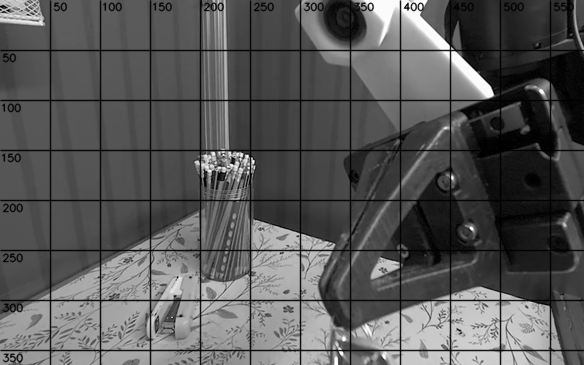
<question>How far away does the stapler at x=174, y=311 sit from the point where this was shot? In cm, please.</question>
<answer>50.4 centimeters</answer>
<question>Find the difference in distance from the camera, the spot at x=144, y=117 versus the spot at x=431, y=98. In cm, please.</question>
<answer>52.9 centimeters</answer>
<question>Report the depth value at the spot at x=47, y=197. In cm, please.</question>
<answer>57.7 centimeters</answer>
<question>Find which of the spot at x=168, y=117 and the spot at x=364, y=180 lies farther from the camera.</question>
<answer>the spot at x=168, y=117</answer>
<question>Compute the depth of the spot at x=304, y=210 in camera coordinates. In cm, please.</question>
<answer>80.2 centimeters</answer>
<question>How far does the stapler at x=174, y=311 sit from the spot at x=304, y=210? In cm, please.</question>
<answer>36.5 centimeters</answer>
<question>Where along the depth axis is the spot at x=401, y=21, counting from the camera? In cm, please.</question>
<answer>14.3 centimeters</answer>
